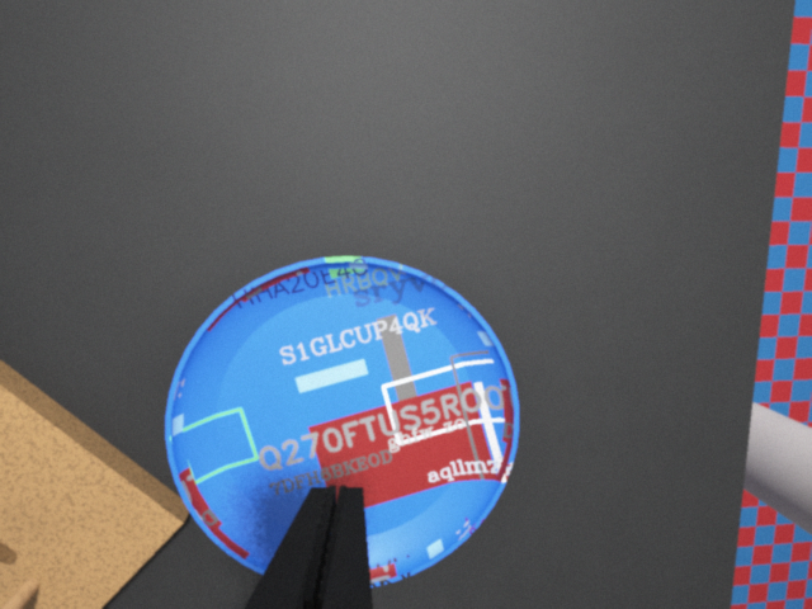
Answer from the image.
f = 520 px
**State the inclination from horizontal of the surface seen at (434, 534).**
36°.

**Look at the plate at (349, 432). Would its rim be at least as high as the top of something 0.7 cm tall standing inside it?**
Yes.

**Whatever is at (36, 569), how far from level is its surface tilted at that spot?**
0°.

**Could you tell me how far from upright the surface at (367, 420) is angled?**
90°.

